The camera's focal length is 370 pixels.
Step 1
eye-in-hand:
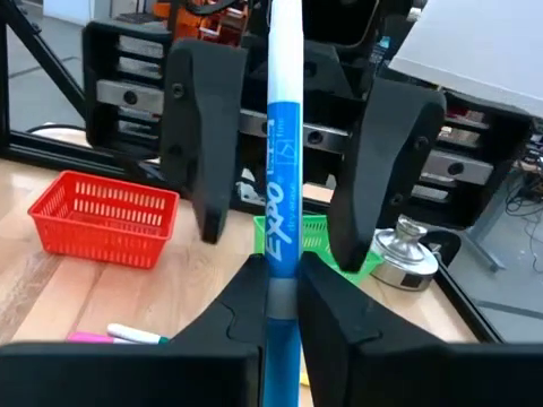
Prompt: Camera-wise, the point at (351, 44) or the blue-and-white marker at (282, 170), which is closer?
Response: The blue-and-white marker at (282, 170) is closer to the camera.

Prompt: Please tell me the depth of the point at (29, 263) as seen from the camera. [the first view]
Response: The point at (29, 263) sits about 37.0 centimeters away.

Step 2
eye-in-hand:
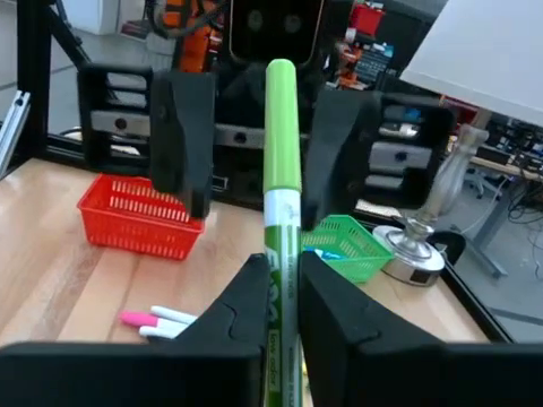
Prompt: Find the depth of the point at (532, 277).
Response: 293.1 centimeters or so.

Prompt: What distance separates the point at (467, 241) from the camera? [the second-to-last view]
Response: It's about 297.9 centimeters away.

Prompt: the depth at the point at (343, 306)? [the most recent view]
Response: That's 7.2 centimeters.

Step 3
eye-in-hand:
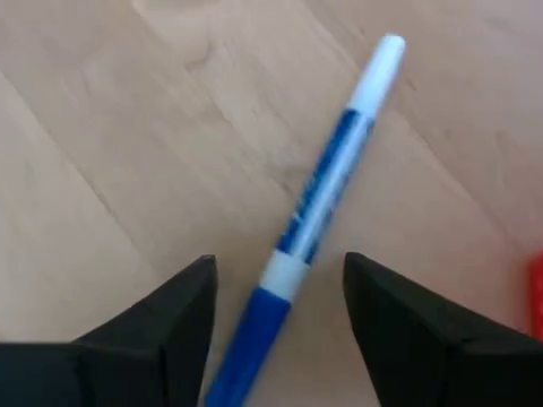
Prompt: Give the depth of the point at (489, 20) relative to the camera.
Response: Roughly 13.3 centimeters from the viewpoint.

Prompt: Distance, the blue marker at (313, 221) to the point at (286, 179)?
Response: It's about 1.6 centimeters.

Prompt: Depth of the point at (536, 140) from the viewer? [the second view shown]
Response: Somewhere near 308.9 centimeters.

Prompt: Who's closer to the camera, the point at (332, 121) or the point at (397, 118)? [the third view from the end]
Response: Pretty sure it's the point at (397, 118).

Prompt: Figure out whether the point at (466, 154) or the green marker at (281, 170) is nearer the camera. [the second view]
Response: Closer: the green marker at (281, 170)

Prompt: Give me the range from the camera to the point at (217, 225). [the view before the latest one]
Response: The depth is 57.1 centimeters.

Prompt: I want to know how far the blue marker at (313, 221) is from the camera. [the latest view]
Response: Its depth is about 11.2 centimeters.

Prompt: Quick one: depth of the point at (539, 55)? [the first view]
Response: 38.6 centimeters, roughly.

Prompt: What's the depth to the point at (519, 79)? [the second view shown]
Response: Somewhere near 43.4 centimeters.

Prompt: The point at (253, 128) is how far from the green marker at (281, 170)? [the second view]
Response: It comes to 8.7 centimeters.

